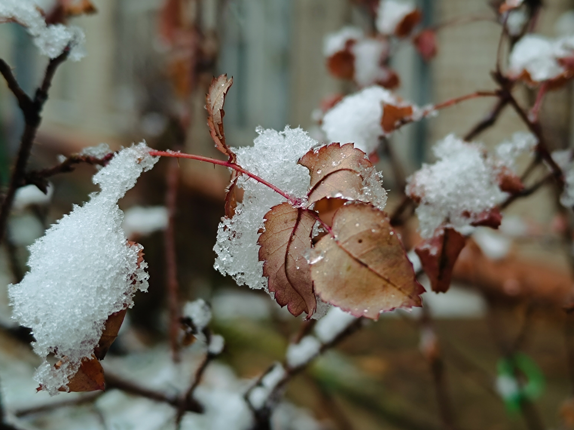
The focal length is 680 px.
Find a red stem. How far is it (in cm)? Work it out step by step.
Pixel: (232, 166)
Edges: (149, 151), (301, 201)
Size in pixels = √((301 - 149)² + (201 - 151)²) = 160 px
Actual size ≈ 3.9 cm
Distance = focal length × actual size / size in pixels = 680 × 3.9 / 160 = 16.6 cm
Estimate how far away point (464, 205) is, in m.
0.207
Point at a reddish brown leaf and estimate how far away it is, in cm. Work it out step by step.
Pixel: (364, 264)
Edges: (335, 213), (390, 310)
Size in pixels = √((390 - 335)² + (310 - 213)²) = 112 px
Actual size ≈ 2.5 cm
Distance = focal length × actual size / size in pixels = 680 × 2.5 / 112 = 15.2 cm
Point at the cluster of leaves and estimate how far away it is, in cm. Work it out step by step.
Pixel: (342, 242)
Edges: (210, 88), (389, 310)
Size in pixels = √((389 - 210)² + (310 - 88)²) = 285 px
Actual size ≈ 6.7 cm
Distance = focal length × actual size / size in pixels = 680 × 6.7 / 285 = 16.0 cm
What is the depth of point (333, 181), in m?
0.160
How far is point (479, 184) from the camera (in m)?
0.212
